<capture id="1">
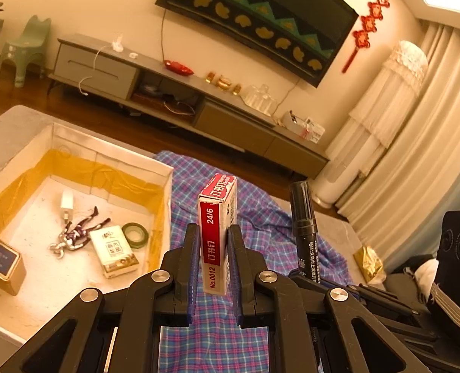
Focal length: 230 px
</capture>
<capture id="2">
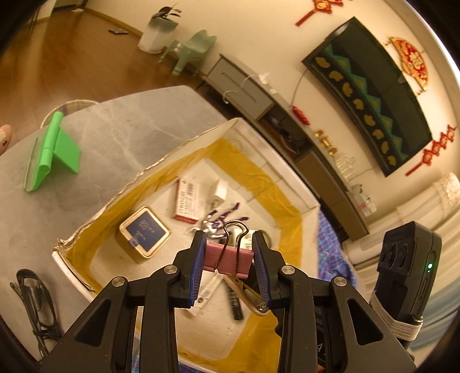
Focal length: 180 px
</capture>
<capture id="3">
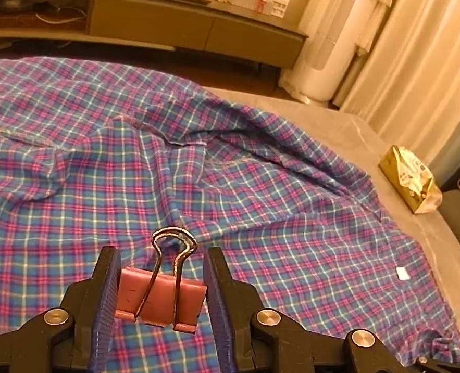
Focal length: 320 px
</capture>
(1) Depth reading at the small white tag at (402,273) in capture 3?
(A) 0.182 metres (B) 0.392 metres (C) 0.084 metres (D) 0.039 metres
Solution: (B) 0.392 metres
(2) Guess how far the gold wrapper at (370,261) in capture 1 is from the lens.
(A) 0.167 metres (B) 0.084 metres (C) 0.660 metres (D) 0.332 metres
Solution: (C) 0.660 metres
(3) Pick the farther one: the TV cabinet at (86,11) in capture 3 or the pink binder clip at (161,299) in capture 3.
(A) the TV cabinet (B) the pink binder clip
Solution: (A) the TV cabinet
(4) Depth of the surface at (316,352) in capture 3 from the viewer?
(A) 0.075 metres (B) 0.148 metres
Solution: (A) 0.075 metres
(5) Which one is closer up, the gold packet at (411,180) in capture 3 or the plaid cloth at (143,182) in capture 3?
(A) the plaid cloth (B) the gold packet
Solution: (A) the plaid cloth
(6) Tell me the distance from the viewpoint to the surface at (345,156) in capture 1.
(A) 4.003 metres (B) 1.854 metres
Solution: (B) 1.854 metres
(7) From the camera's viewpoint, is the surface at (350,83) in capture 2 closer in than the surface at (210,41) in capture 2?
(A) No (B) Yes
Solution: (B) Yes
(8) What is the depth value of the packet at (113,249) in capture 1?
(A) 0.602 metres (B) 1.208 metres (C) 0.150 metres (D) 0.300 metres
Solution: (D) 0.300 metres
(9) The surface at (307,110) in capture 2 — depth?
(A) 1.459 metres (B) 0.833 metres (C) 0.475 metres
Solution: (A) 1.459 metres
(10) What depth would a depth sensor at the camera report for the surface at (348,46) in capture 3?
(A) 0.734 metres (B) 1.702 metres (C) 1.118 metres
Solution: (B) 1.702 metres
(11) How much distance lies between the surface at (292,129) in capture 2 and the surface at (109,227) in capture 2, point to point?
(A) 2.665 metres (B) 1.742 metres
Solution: (B) 1.742 metres
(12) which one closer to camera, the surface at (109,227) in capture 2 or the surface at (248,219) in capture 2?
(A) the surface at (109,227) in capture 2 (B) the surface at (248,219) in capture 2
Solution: (A) the surface at (109,227) in capture 2
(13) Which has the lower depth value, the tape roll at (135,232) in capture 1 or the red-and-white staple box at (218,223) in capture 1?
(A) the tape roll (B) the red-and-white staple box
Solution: (B) the red-and-white staple box
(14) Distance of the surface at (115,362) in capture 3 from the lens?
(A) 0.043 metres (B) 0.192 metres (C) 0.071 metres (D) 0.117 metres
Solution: (B) 0.192 metres
